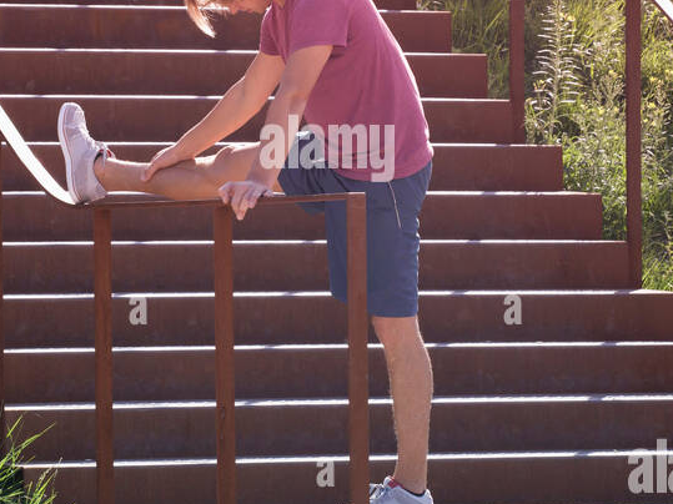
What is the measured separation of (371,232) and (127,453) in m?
1.77

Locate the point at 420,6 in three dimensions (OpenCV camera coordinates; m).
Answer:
(0.38, -1.12, 16.86)

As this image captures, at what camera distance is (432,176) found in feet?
45.1

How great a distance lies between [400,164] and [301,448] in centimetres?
189

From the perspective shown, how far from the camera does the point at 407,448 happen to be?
952 cm

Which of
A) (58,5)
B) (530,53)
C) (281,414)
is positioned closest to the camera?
(281,414)

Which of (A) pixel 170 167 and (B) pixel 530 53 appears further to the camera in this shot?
(B) pixel 530 53

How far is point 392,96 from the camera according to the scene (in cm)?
967

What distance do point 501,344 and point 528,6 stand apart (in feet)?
17.1

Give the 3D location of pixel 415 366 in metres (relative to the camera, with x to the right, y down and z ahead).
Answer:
(0.20, 0.30, 9.52)

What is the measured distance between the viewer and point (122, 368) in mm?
11472

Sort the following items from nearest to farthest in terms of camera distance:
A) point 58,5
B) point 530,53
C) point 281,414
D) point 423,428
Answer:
1. point 423,428
2. point 281,414
3. point 58,5
4. point 530,53

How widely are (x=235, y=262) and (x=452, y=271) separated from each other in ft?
2.62

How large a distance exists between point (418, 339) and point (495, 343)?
2795mm

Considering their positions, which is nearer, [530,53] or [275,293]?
[275,293]

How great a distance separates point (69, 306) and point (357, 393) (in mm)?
3509

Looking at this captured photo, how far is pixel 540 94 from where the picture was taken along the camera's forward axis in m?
16.2

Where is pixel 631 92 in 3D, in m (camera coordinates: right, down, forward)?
(1.03, -0.56, 12.86)

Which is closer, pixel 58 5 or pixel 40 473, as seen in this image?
pixel 40 473

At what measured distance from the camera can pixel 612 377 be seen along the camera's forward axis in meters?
12.3

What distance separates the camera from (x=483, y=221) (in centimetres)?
1336

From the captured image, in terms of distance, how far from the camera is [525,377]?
1217cm

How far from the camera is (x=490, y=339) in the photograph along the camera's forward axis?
12.5m
